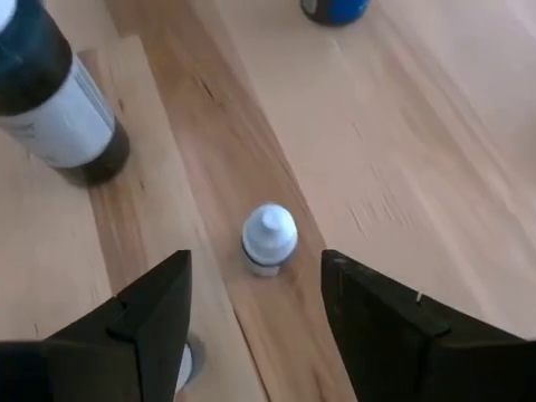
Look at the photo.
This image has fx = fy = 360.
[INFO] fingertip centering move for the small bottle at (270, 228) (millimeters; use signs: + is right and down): 3, -11
